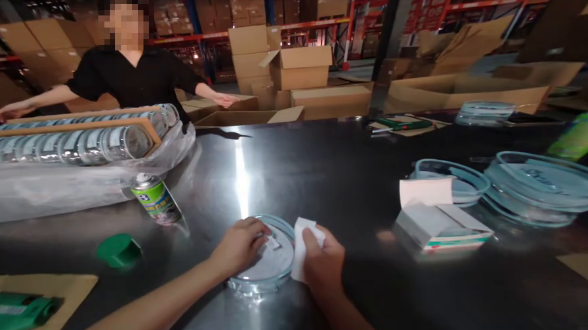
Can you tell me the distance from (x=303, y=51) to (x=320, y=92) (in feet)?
1.810

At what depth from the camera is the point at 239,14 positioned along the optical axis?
5171 millimetres

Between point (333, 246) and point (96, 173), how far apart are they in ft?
1.999

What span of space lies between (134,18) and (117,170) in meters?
1.185

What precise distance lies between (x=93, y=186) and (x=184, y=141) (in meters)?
0.380

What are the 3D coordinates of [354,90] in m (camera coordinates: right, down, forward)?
(0.527, -0.907, 2.030)

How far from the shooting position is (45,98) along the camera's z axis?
71.2 cm

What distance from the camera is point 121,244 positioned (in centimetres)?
38.0

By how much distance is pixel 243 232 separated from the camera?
1.158 feet

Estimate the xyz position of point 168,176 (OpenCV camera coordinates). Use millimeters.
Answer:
(-438, 55, 678)

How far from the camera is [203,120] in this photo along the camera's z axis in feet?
6.973

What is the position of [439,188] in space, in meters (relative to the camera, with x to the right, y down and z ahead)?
(0.286, 0.060, 0.518)

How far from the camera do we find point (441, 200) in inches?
20.71

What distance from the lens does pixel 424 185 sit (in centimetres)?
50.7

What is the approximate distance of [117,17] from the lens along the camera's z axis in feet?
2.568

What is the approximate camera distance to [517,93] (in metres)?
1.463

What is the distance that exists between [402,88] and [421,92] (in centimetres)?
18.6
